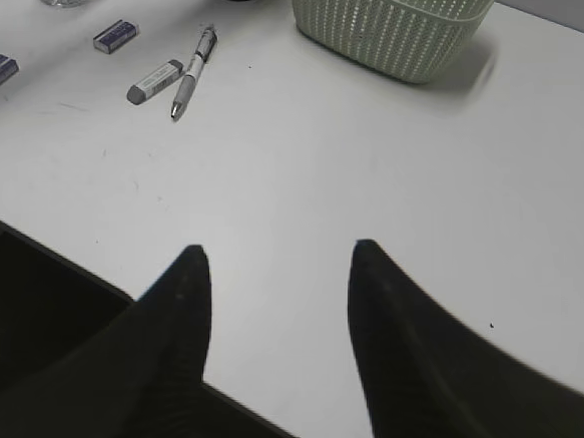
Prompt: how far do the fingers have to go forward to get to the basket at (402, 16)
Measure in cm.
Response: 37.4

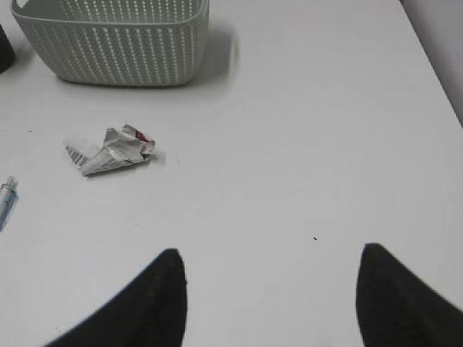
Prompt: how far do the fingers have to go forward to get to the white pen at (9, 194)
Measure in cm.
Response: 27.0

